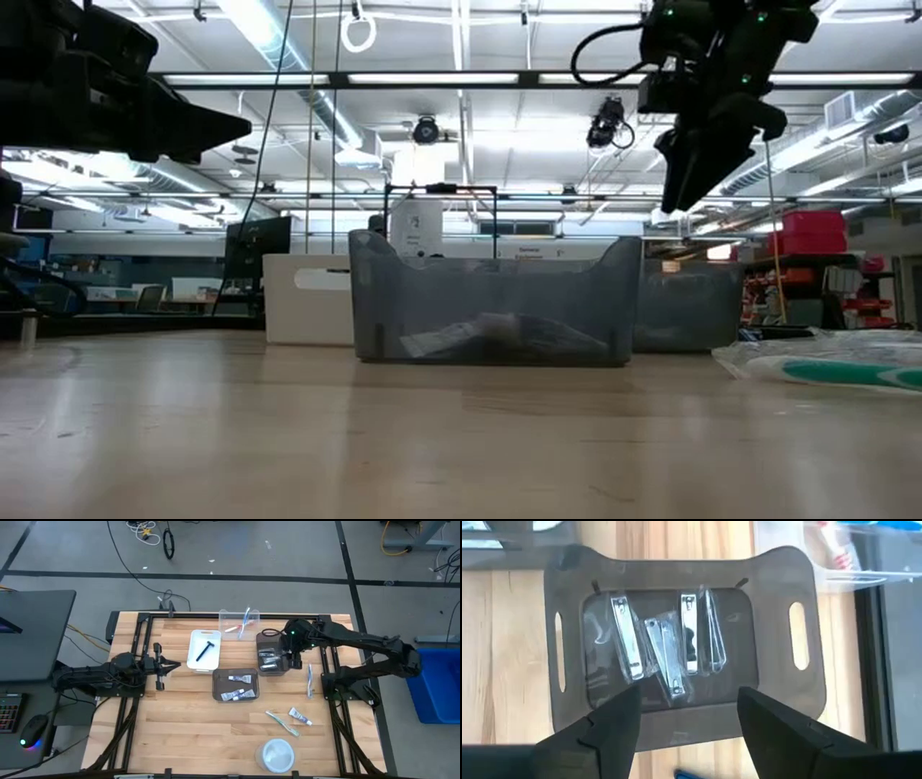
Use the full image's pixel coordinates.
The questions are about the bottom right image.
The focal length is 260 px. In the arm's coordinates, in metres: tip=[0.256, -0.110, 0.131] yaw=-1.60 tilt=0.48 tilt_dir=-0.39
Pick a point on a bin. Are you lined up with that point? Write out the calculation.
Bin: pixel (681, 646)
Spot straight below the gripper: (655, 682)
Error right in the image ≈ 0.026 m
Error up in the image ≈ 0.036 m
Image right, in the arm's axes = (cos(yaw), sin(yaw)) = (cos(-1.60), sin(-1.60)) = (-0.029, -1.000)
Image up, in the arm's axes = (-sin(yaw), cos(yaw)) = (1.000, -0.029)
Move = error right × image right + error up × image up = 0.026 × (-0.029, -1.000) + 0.036 × (1.000, -0.029) = (0.035, -0.027) m
New position = tip + move = (0.256, -0.110) + (0.035, -0.027) = (0.291, -0.137) m
Distance to move = √(0.035² + (-0.027)²) = 0.044 m
Lined up (within 0.02 m)? 0.044 ≥ 0.02, so no
